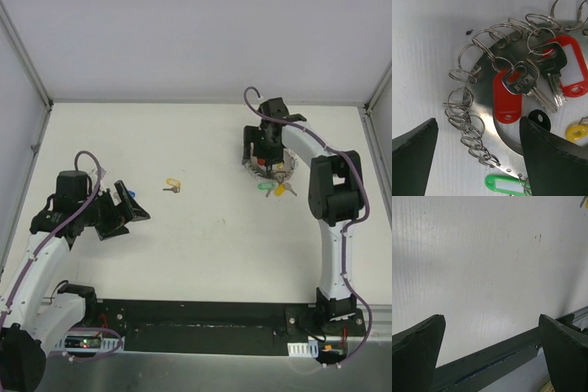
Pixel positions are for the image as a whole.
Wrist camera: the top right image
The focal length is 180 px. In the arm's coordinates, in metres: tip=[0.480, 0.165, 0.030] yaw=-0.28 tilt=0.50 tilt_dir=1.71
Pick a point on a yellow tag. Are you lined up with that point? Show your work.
Yellow tag: pixel (581, 134)
Going straight down, the gripper lands at: (480, 115)
Offset right in the picture ≈ 0.084 m
Offset up in the picture ≈ -0.007 m
Picture right, in the arm's axes = (cos(yaw), sin(yaw)) = (cos(-0.28), sin(-0.28)) = (0.961, -0.276)
Picture up, in the arm's axes = (-sin(yaw), cos(yaw)) = (0.276, 0.961)
Move = offset right · picture right + offset up · picture up = 0.084 · (0.961, -0.276) + (-0.007) · (0.276, 0.961) = (0.079, -0.030) m
New position = tip + move = (0.480, 0.165) + (0.079, -0.030) = (0.559, 0.135) m
Length of the move = √(0.079² + (-0.030)²) = 0.085 m
Lined up (within 0.02 m)? 0.085 ≥ 0.02, so no
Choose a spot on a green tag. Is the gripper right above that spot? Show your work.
Green tag: pixel (502, 184)
Going straight down, the gripper lands at: (480, 115)
Offset right in the picture ≈ 0.024 m
Offset up in the picture ≈ -0.084 m
Picture right, in the arm's axes = (cos(yaw), sin(yaw)) = (cos(-0.28), sin(-0.28)) = (0.961, -0.276)
Picture up, in the arm's axes = (-sin(yaw), cos(yaw)) = (0.276, 0.961)
Move = offset right · picture right + offset up · picture up = 0.024 · (0.961, -0.276) + (-0.084) · (0.276, 0.961) = (0.000, -0.087) m
New position = tip + move = (0.480, 0.165) + (0.000, -0.087) = (0.480, 0.078) m
Length of the move = √(0.000² + (-0.087)²) = 0.087 m
Lined up (within 0.02 m)? 0.087 ≥ 0.02, so no
